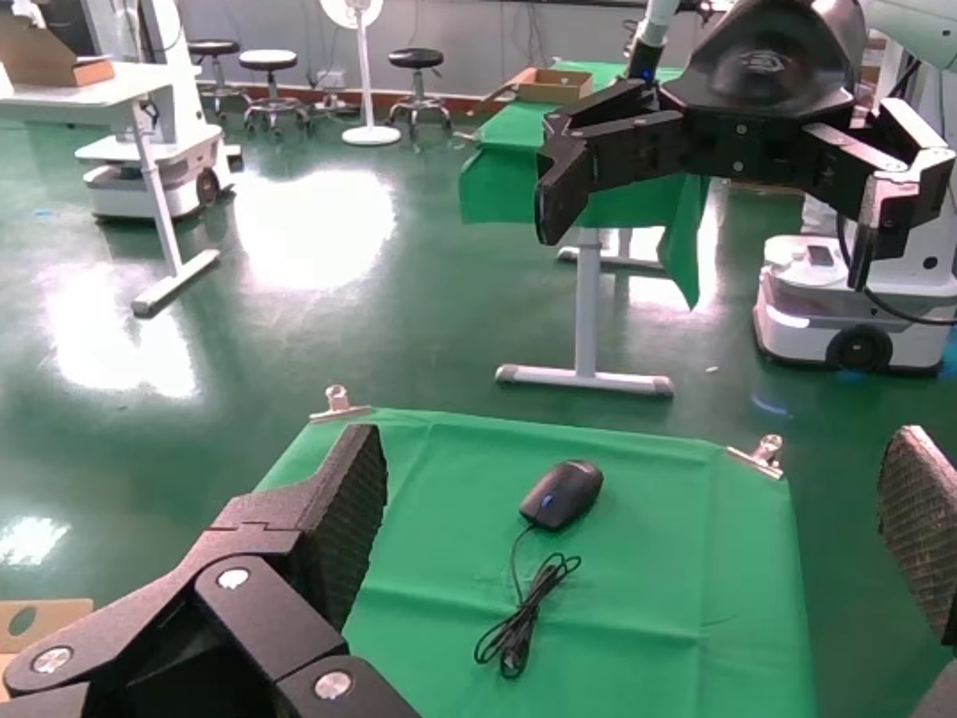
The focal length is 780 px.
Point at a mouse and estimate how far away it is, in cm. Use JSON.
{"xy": [562, 494], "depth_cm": 84.0}
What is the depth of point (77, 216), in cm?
361.8
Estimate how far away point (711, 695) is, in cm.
66.0
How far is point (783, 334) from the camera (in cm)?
256.5
